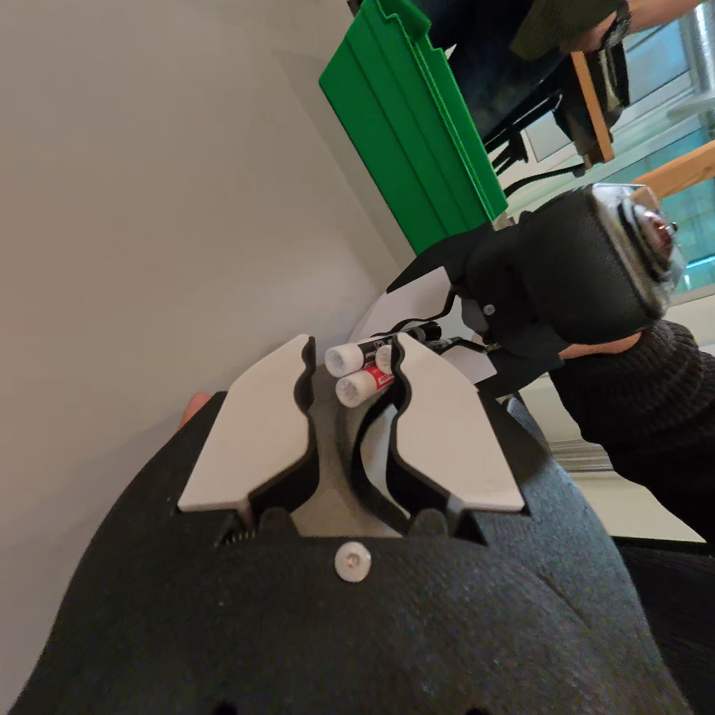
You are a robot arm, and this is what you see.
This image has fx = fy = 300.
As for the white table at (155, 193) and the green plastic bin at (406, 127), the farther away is the green plastic bin.
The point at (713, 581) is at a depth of 22.6 centimetres.
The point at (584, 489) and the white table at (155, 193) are 305.7 centimetres apart.
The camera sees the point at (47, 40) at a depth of 15.1 centimetres.
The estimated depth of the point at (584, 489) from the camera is 231.8 centimetres.
